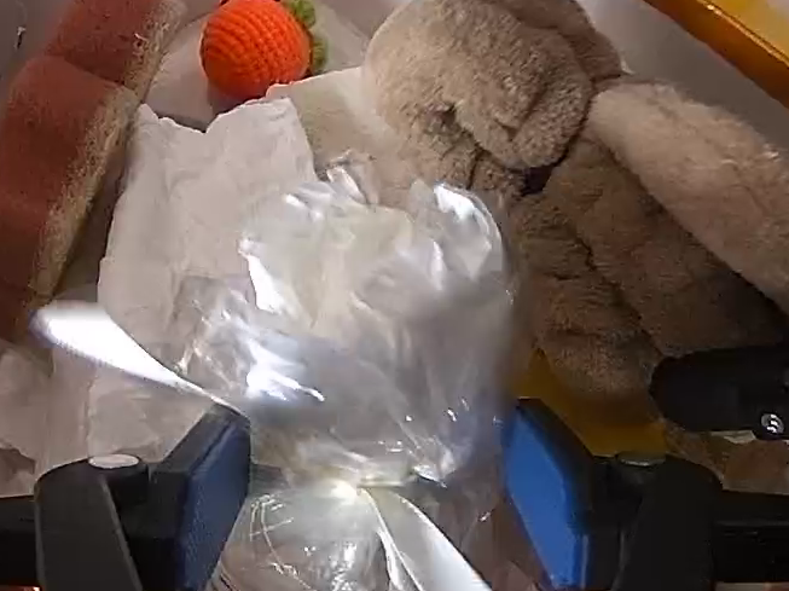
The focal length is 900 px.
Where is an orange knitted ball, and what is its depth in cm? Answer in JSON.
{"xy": [251, 41], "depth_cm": 32.8}
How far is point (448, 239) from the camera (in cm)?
14.2
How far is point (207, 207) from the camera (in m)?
0.238
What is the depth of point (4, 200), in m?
0.218
